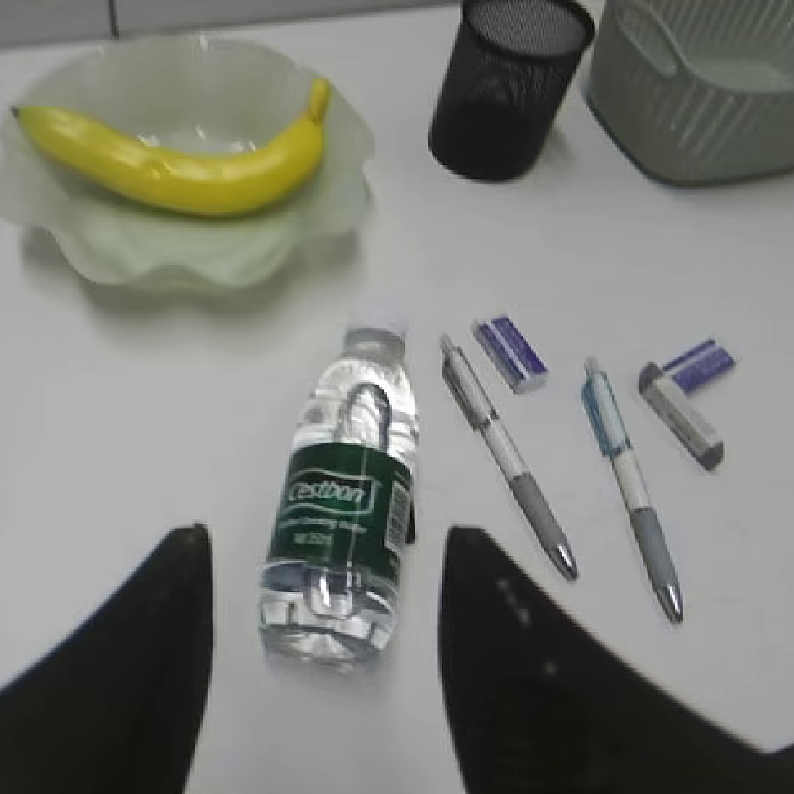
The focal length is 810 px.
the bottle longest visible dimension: 16 centimetres.
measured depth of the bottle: 35 centimetres.
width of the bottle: 6 centimetres.
